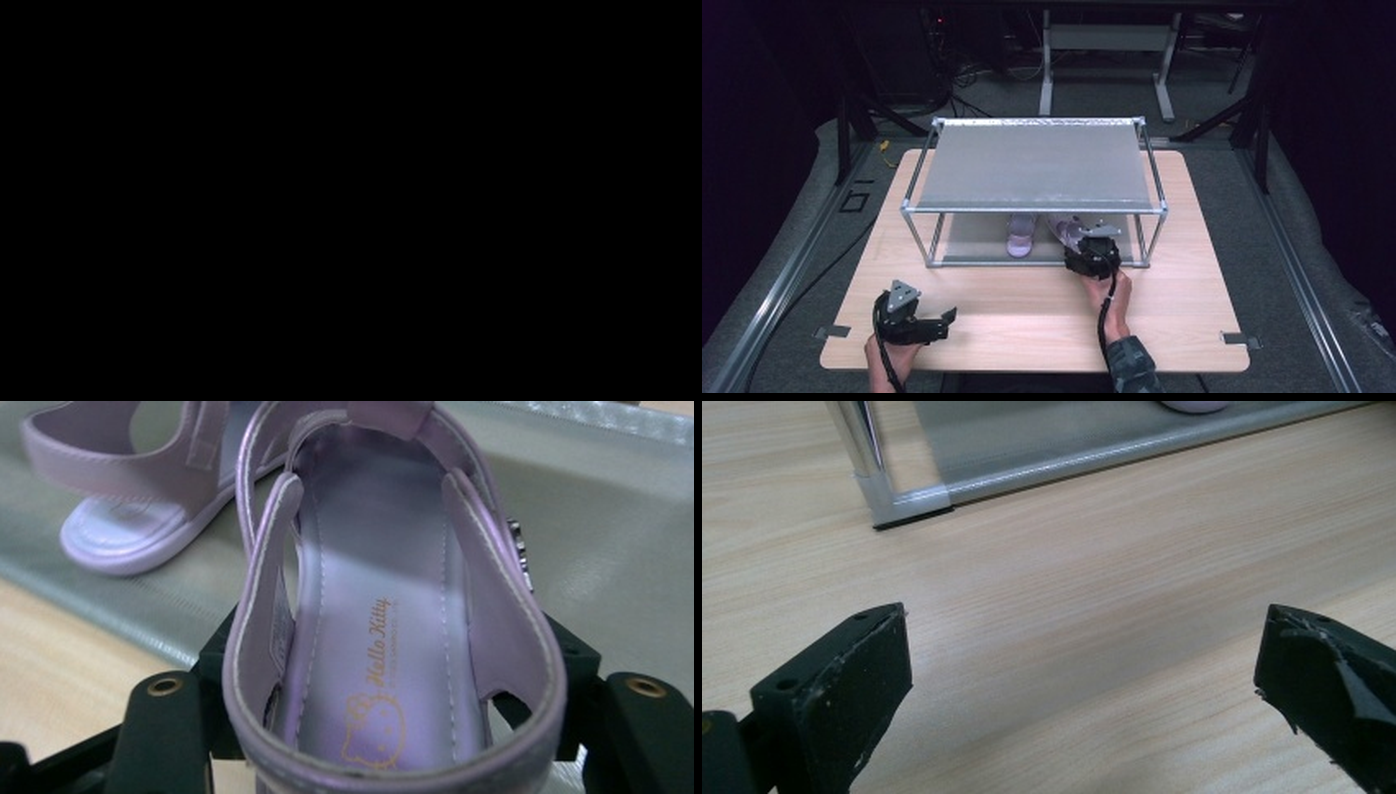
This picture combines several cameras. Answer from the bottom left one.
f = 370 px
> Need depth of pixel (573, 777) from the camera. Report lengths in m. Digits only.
0.106
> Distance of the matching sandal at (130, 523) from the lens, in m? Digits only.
0.164
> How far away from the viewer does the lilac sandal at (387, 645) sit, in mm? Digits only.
94
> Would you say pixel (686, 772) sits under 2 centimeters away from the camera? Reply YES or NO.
NO
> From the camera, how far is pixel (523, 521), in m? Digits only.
0.189
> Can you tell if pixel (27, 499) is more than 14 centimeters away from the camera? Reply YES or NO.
YES
